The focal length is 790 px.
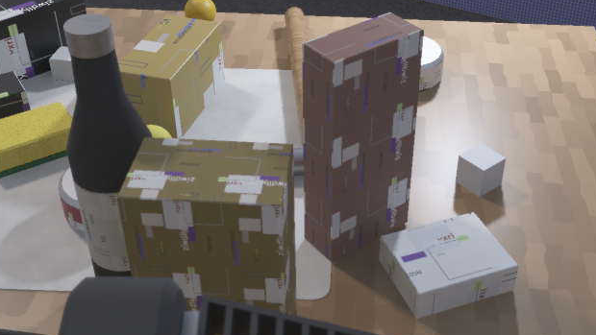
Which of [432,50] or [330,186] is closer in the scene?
[330,186]

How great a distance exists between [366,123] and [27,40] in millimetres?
470

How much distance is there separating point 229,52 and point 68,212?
344 millimetres

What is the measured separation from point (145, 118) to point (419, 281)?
13.46 inches

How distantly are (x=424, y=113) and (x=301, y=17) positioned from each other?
22.8 centimetres

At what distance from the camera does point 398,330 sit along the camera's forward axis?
603 millimetres

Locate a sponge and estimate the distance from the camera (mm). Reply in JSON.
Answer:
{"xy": [24, 139], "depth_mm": 762}

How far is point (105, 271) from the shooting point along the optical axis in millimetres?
607

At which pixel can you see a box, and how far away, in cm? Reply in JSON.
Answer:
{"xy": [214, 222], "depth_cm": 47.8}

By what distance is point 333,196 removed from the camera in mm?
619

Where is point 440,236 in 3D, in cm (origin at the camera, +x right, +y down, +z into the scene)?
(11.7, 5.7, 64.6)

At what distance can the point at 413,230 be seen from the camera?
65.3cm

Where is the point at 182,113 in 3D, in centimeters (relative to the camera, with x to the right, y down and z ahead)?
(-11.7, -5.4, 80.2)

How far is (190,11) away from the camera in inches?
38.97

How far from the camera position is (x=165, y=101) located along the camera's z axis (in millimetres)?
778

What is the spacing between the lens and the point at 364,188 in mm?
639

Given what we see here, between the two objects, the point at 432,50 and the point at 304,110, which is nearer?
the point at 304,110

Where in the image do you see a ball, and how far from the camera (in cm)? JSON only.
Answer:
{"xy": [200, 9], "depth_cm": 98.7}

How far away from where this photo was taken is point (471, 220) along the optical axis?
0.66 m
